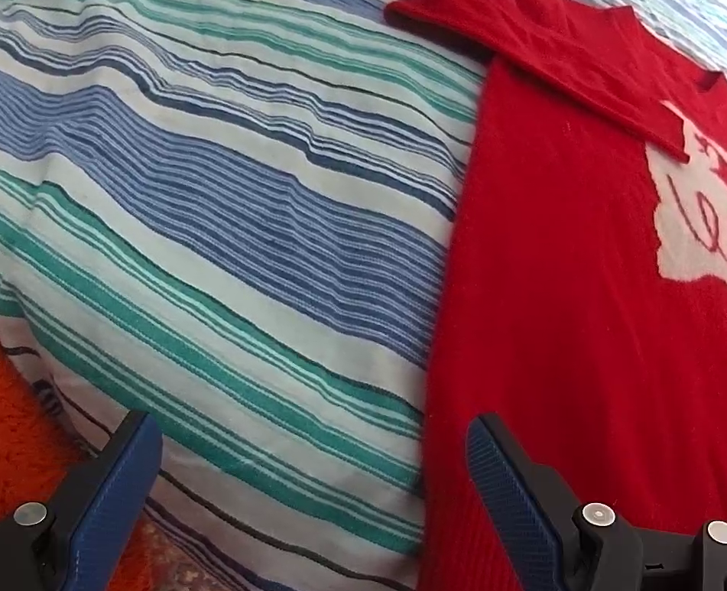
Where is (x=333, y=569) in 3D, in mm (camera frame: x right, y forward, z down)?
(-7, 125, 83)

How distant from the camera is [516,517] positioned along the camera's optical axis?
3.31 inches

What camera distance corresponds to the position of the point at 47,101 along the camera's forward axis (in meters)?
0.175

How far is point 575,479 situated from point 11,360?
19.8 cm

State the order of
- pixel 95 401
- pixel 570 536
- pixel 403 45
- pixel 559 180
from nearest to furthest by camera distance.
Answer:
pixel 570 536 → pixel 95 401 → pixel 559 180 → pixel 403 45

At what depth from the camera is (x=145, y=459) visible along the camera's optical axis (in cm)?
9.6

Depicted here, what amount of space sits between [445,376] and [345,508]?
0.178 ft

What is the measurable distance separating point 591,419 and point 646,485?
0.134 ft

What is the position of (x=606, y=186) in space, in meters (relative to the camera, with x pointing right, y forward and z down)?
(0.132, 0.226, -0.058)

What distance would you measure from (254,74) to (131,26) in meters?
0.089

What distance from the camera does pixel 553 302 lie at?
0.181 m

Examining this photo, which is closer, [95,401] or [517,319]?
[95,401]

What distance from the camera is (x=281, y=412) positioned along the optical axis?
5.33 inches

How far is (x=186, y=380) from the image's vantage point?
127mm

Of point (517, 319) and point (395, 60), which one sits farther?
point (395, 60)

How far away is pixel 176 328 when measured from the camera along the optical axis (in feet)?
0.438

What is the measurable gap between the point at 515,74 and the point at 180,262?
0.719ft

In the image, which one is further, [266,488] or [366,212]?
[366,212]

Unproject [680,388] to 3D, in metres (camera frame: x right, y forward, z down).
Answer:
(0.148, 0.179, 0.042)

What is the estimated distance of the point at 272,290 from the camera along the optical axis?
0.518 feet

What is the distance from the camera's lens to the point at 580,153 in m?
0.232

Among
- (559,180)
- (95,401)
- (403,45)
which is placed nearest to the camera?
(95,401)

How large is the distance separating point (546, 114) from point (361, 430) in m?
0.202
